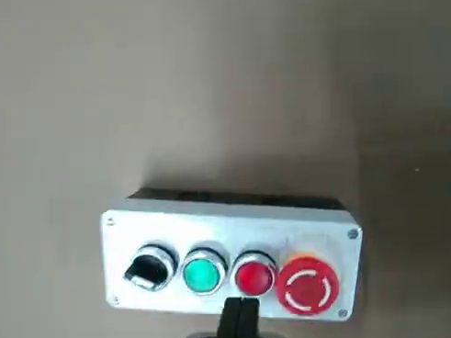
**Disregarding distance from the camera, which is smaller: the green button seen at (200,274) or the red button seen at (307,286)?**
green button

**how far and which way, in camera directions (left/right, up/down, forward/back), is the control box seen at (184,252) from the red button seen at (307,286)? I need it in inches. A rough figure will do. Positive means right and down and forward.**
-3, -1, 1

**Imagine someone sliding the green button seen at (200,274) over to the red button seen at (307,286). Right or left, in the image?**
right

